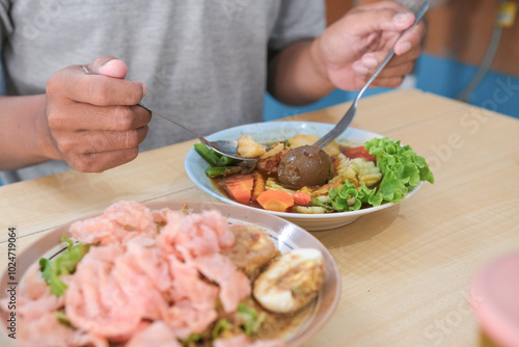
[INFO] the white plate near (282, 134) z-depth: 30.7 inches
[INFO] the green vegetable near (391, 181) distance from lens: 24.8 inches
